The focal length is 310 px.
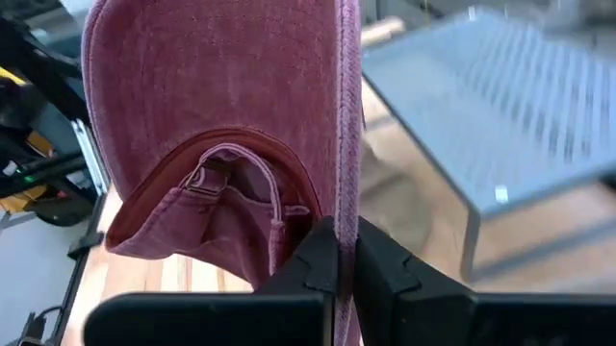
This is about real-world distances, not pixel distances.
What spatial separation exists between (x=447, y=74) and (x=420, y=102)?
0.063 metres

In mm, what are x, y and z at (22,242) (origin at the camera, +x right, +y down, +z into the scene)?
(-1730, 412, 1843)

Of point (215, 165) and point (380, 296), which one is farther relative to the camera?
point (215, 165)

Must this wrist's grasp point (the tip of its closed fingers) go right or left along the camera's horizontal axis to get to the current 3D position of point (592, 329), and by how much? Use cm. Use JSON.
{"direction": "right", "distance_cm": 2.1}

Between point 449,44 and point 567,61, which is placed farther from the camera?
point 449,44

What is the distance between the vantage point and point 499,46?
389 millimetres

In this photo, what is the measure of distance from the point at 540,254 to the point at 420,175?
6.82 inches

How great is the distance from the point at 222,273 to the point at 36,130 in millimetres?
1506

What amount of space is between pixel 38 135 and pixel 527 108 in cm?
193.5

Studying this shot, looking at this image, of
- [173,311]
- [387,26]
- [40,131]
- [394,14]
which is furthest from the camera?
[394,14]

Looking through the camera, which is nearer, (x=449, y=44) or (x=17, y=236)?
(x=449, y=44)

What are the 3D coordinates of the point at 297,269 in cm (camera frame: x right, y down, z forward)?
(-0.2, 2.0, 6.6)

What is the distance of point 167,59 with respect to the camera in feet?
0.490

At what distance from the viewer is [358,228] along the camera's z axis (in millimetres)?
91

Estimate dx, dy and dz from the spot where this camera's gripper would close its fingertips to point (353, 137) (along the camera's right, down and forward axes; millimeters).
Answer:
(1, -28, -29)

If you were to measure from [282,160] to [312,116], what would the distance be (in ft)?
0.087

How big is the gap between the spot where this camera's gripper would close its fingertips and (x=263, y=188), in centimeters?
5.6

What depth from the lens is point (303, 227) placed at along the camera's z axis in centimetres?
14.3

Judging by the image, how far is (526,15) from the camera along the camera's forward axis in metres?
2.252

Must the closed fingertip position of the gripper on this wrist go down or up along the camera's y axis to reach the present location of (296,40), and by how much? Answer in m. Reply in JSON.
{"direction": "up", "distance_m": 0.075}

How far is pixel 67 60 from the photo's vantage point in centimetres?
55.3

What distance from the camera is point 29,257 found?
173.7 centimetres

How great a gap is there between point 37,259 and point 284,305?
2.319m

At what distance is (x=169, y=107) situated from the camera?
0.160m

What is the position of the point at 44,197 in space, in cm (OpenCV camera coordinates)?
(-136.5, 11.9, 157.5)

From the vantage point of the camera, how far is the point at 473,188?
260 mm

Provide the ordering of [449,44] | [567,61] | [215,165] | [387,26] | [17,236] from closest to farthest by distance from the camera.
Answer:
[215,165], [567,61], [449,44], [387,26], [17,236]
